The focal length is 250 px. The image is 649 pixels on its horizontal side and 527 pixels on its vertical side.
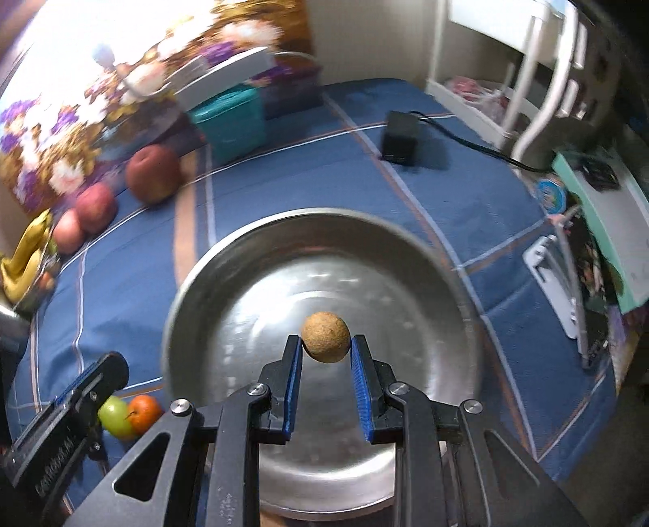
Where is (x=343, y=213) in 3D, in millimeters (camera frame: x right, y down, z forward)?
(16, -51, 188)

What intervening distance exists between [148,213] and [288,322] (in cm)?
23.4

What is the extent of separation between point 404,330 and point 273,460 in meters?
0.142

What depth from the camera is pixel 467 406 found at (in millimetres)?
61

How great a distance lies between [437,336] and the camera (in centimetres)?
16.9

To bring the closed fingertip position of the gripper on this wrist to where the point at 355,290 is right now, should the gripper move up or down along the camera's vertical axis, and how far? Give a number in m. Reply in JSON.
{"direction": "up", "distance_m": 0.027}

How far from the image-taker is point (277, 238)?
198 mm

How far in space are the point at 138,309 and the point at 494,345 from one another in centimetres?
33.3

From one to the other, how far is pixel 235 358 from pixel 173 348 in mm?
51

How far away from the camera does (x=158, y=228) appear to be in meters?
0.238

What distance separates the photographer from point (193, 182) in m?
0.262

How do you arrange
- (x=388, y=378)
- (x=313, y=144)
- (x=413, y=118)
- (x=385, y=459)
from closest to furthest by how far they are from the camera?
(x=388, y=378)
(x=385, y=459)
(x=413, y=118)
(x=313, y=144)

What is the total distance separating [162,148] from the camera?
0.226 metres

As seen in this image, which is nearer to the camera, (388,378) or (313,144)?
(388,378)

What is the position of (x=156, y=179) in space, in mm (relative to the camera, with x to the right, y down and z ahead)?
(-194, -116, 226)

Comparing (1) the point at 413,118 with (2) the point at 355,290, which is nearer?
(2) the point at 355,290

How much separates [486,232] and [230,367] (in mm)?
267

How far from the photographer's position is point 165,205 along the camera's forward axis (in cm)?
25.2

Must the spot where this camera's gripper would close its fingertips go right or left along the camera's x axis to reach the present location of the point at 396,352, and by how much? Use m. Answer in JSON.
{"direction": "right", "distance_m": 0.054}

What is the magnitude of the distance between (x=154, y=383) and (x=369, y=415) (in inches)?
8.02

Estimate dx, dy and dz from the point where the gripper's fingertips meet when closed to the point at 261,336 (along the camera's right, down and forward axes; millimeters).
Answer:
(-50, 9, 60)

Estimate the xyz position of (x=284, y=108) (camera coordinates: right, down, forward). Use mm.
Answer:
(-57, -250, 299)

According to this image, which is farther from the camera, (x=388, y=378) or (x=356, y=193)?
(x=356, y=193)

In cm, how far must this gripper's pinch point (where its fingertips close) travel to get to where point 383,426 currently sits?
6.9

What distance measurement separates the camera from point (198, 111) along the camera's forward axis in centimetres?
20.5

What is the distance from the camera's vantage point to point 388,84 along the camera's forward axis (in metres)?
0.345

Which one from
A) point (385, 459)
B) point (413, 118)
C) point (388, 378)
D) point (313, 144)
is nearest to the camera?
point (388, 378)
